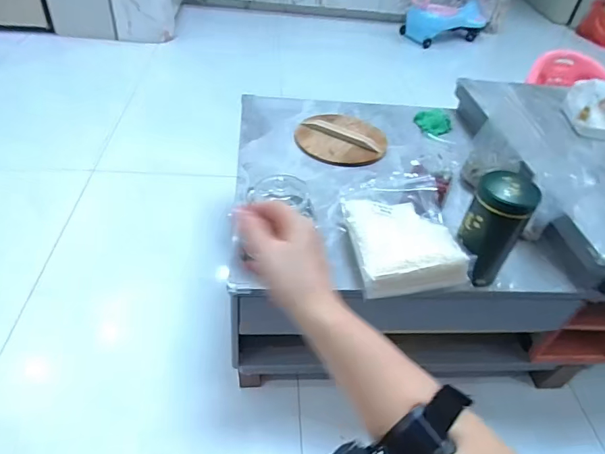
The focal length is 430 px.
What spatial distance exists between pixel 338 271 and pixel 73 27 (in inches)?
89.24

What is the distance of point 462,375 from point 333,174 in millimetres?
742

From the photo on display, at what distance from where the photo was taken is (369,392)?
1.045 feet

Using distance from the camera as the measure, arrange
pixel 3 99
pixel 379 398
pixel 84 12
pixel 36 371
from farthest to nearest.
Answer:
pixel 84 12, pixel 3 99, pixel 36 371, pixel 379 398

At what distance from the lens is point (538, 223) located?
87.8 cm

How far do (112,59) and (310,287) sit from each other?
239.9 cm

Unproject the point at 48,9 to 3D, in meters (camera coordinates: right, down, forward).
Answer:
(-1.313, -1.124, 2.204)

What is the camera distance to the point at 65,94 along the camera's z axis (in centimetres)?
201.6

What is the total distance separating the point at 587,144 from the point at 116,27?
2.29m

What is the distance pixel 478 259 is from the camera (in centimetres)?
78.4

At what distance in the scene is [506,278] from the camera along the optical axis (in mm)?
961

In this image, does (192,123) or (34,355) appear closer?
(34,355)

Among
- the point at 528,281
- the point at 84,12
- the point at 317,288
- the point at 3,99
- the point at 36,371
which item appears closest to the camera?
the point at 317,288

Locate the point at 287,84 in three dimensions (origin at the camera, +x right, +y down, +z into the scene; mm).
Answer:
(-78, -770, 2294)

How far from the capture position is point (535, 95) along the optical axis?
124.1 centimetres

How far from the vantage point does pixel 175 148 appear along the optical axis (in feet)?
5.76

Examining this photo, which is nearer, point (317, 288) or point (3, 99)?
point (317, 288)

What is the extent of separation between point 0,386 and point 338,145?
1057 millimetres

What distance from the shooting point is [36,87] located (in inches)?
78.77

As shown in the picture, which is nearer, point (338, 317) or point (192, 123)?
point (338, 317)

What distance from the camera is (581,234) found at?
0.83 meters

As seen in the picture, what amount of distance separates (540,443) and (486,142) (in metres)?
0.84

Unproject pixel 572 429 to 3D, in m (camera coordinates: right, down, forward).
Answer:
(0.713, 0.533, 1.121)
